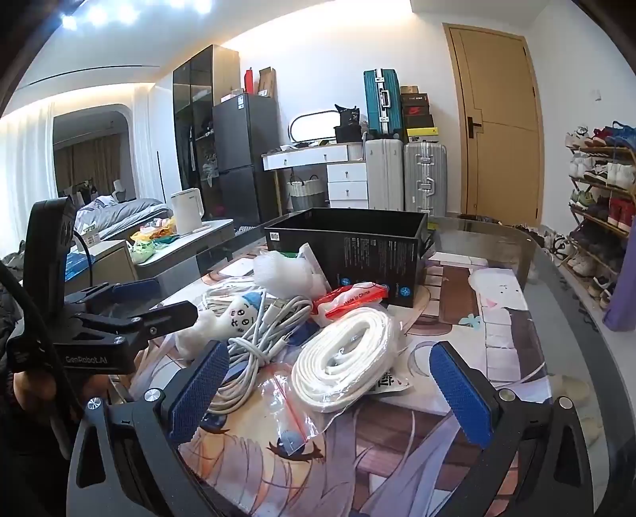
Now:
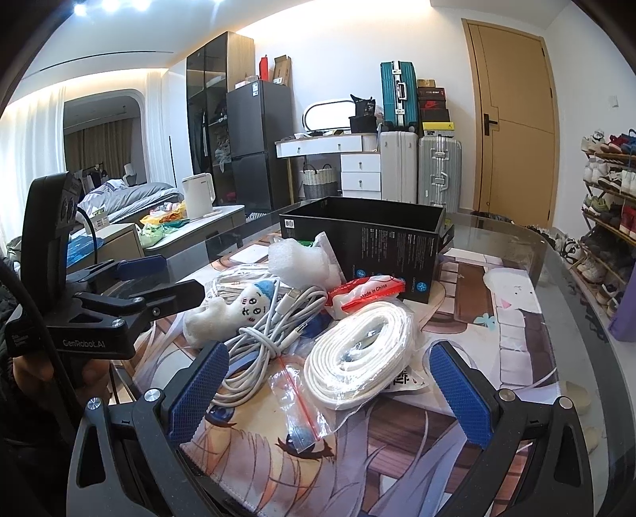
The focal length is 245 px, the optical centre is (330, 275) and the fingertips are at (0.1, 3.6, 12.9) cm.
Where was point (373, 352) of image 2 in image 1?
[356, 356]
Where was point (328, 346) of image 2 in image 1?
[313, 352]
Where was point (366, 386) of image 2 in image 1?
[350, 388]
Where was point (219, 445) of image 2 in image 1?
[213, 450]
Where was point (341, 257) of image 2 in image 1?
[325, 267]
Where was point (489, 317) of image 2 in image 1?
[474, 317]
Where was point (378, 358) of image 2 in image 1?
[361, 362]
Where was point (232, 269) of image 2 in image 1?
[221, 282]
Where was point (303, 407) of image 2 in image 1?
[292, 412]
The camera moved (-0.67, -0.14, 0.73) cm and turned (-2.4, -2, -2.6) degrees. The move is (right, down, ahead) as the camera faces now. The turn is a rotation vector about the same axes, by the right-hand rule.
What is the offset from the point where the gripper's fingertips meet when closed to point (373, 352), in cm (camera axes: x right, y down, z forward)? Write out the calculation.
Match in image 1: (356, 356)
Lens distortion: too large to triangulate
Estimated depth ≈ 13.7 cm
Right of the camera ≈ 2.6 cm
Down from the camera ≈ 4.5 cm
Offset = (right, down, depth) − fingertips = (2.6, 4.5, 13.7) − (0.1, 3.6, 12.9) = (2.5, 0.9, 0.8) cm
Would the fingertips close on that exact spot? maybe
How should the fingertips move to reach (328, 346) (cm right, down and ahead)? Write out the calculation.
Match in image 1: (313, 352)
Lens distortion: small
Corrected for the turn = (313, 352) rotated by (2.4, 2, 2.6) degrees = (319, 340)
Parallax in x = 319 − 328 = -9 px, too small to triangulate
Estimated depth ≈ 15.7 cm
Right of the camera ≈ -0.1 cm
Down from the camera ≈ 4.7 cm
Offset = (right, down, depth) − fingertips = (-0.1, 4.7, 15.7) − (0.1, 3.6, 12.9) = (-0.2, 1.1, 2.8) cm
Would the fingertips close on that exact spot? no
